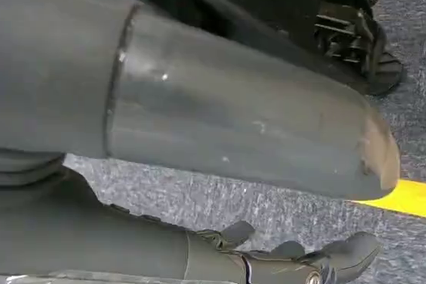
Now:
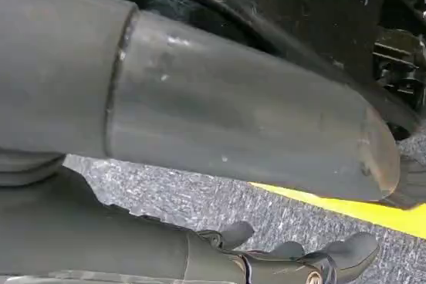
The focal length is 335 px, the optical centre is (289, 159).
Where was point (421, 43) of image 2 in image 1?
[360, 14]
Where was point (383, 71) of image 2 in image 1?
[331, 43]
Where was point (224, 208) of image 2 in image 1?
[200, 199]
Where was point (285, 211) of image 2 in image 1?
[260, 196]
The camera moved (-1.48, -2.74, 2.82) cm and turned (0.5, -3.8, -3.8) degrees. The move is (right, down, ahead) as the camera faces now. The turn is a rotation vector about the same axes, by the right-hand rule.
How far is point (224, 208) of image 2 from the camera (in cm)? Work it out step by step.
In image 1: (200, 199)
Lens distortion: small
With the camera's turn undone = (200, 199) rotated by (-0.5, 3.8, 3.8) degrees = (221, 196)
Disparity in y = 196 - 208 = -12 px
Pixels from centre = 196 - 159 = 37 px
Depth = (focal length × move down - pixels from centre × move ahead) / disparity = (335 × (-2.74) - 37 × 2.82) / (-12) = (-917.9 - 104.34) / (-12) = -1022.24 / (-12) = 85.2 cm
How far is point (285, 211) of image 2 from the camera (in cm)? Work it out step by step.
In image 1: (260, 196)
Lens distortion: small
With the camera's turn undone = (260, 196) rotated by (-0.5, 3.8, 3.8) degrees = (280, 198)
Disparity in y = 198 - 211 = -13 px
Pixels from centre = 198 - 159 = 39 px
Depth = (focal length × move down - pixels from centre × move ahead) / disparity = (335 × (-2.74) - 39 × 2.82) / (-13) = (-917.9 - 109.98) / (-13) = -1027.88 / (-13) = 79.1 cm
